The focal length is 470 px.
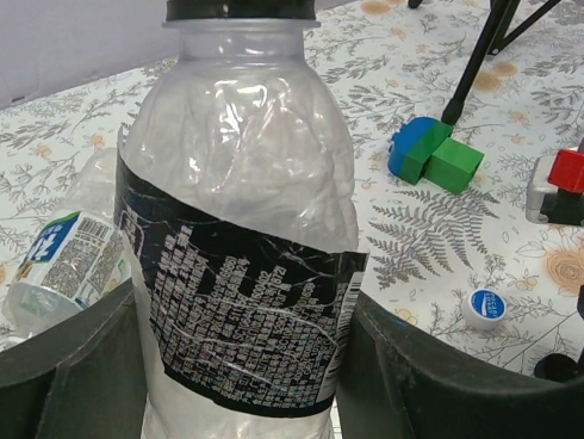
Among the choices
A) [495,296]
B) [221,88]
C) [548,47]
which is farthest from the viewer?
[548,47]

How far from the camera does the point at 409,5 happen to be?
0.686 metres

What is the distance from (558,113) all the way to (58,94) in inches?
22.73

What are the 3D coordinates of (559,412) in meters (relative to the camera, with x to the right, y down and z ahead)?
(0.024, 0.018, 0.044)

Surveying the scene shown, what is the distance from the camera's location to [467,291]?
399mm

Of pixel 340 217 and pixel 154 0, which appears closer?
pixel 340 217

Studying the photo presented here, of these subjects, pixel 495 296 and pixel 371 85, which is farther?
pixel 371 85

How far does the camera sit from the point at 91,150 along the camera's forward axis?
0.485 m

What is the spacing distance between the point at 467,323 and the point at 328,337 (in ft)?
1.017

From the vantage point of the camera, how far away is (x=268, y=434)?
0.110 meters

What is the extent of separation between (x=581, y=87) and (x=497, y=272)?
30.6 centimetres

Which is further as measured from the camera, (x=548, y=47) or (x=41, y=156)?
(x=548, y=47)

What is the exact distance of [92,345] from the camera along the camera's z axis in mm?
84

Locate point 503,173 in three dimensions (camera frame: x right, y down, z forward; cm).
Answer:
(20.9, -4.5, 48.5)

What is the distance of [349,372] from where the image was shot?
0.367 ft

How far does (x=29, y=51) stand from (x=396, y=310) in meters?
0.482

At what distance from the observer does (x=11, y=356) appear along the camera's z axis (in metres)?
0.077

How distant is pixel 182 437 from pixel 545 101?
57.6cm

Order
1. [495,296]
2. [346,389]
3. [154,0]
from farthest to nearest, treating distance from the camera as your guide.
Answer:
[154,0] → [495,296] → [346,389]

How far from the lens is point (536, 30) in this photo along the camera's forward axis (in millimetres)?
654

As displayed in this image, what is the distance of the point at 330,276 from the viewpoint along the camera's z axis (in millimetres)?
98

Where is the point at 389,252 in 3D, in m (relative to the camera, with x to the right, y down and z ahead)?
(0.084, 0.029, 0.420)

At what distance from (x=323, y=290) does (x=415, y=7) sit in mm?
687
